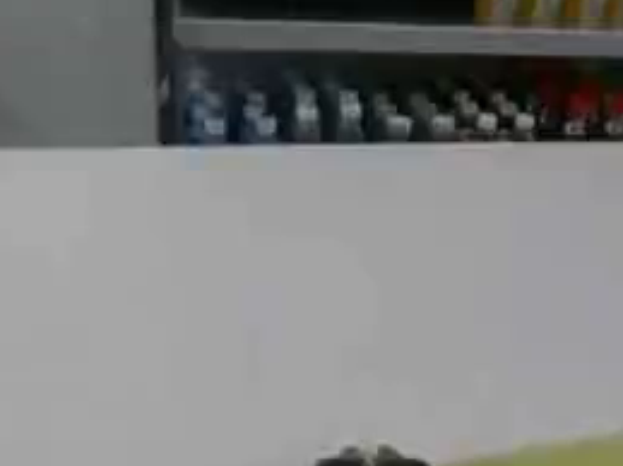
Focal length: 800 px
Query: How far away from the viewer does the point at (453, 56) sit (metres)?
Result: That's 1.448 metres.
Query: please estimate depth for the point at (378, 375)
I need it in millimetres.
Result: 270 millimetres or so.
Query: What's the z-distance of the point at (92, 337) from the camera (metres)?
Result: Somewhere near 0.282 metres.
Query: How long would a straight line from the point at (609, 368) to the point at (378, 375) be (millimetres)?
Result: About 84 millimetres apart.
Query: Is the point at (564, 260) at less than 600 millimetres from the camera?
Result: Yes
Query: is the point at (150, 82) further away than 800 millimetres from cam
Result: Yes
